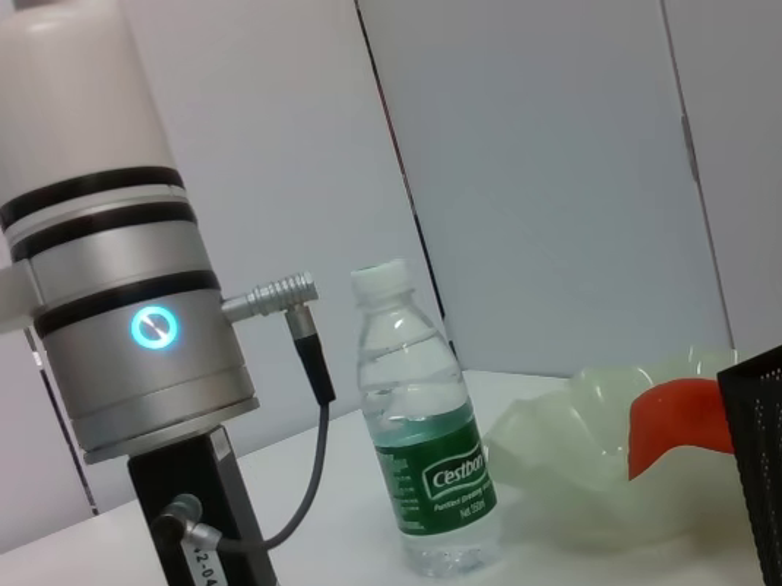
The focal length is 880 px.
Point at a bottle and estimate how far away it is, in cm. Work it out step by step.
Position in the image: (426, 440)
Edge pixels: (373, 266), (467, 570)
Apparent size = √((467 − 373)² + (570 − 266)²) = 318 px
True size ≈ 17.6 cm
Distance = focal length × true size / apparent size = 880 × 17.6 / 318 = 48.7 cm
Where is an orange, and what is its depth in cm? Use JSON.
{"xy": [676, 418], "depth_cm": 47.3}
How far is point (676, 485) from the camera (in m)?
0.43
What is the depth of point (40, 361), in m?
0.82
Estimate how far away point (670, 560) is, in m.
0.45
